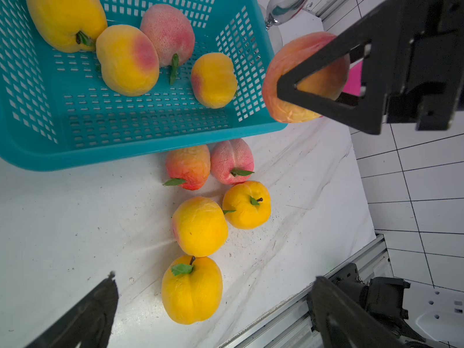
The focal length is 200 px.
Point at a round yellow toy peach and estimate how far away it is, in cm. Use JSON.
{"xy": [126, 53], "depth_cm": 23.3}
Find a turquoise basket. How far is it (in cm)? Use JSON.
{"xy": [56, 121], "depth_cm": 24.3}
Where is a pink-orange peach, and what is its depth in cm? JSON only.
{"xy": [325, 83], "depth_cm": 14.5}
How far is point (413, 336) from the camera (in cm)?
30.1
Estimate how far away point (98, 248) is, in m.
0.248
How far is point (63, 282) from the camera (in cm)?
22.6
